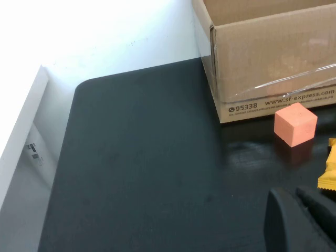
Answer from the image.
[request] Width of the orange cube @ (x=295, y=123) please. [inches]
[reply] 2.1
